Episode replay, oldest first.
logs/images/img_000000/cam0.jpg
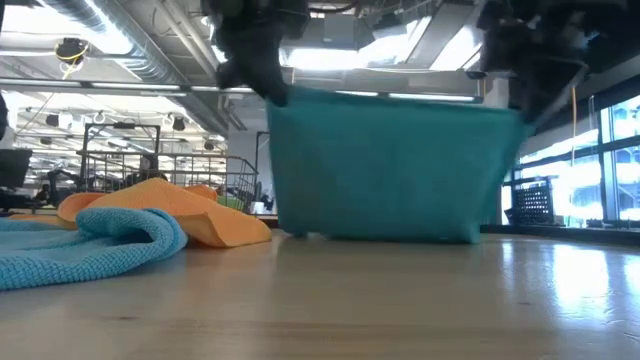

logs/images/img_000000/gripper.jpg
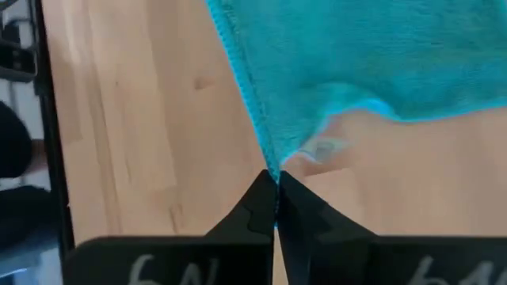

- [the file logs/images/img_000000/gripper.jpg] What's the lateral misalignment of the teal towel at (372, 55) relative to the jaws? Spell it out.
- eighty-nine millimetres right
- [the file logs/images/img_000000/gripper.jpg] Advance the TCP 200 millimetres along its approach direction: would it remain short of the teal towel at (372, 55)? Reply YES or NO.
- NO
